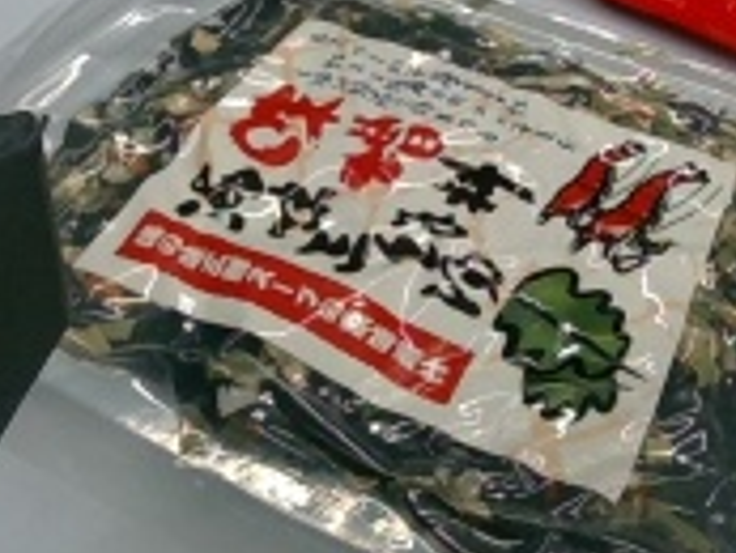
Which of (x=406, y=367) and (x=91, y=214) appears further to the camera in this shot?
(x=91, y=214)

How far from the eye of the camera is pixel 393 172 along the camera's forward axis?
0.210 m

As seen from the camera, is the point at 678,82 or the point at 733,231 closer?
the point at 733,231

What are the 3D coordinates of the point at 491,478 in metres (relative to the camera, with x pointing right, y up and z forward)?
(0.022, -0.035, 0.162)

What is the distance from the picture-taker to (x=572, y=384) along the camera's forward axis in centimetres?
17.5

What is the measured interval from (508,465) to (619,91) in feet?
0.385

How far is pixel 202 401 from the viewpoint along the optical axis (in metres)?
0.174

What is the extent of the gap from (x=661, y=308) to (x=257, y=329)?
82mm

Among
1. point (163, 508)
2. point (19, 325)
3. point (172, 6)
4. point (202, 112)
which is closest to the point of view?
point (19, 325)

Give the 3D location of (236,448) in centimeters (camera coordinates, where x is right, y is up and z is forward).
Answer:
(-2.3, -3.0, 16.9)

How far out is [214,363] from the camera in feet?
0.583

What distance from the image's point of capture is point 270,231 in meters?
0.200

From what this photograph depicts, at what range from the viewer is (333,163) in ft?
0.698

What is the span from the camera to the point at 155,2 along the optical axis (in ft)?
0.847

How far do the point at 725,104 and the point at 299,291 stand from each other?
0.413 feet

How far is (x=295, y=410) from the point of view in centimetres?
17.1

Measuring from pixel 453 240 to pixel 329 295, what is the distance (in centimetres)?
3.0

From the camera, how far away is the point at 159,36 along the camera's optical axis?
24.7 cm

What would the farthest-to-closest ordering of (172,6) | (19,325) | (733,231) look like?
(172,6) > (733,231) > (19,325)

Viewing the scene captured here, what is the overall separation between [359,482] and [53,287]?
0.288ft

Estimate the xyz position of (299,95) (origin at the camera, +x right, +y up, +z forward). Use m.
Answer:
(-0.017, 0.045, 0.229)

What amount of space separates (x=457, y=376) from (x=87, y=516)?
0.229 ft

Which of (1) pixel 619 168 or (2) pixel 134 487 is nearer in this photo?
(2) pixel 134 487
